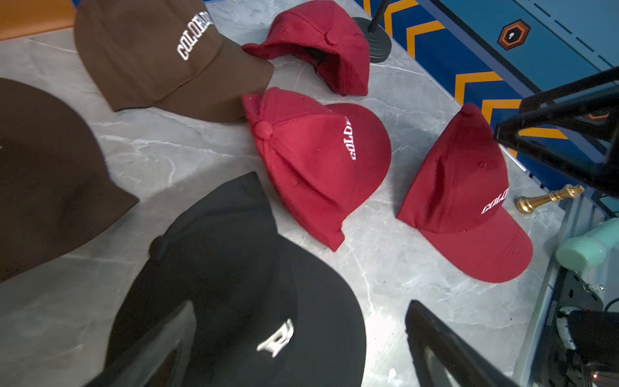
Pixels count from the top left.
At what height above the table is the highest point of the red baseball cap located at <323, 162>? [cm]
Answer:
11.0 cm
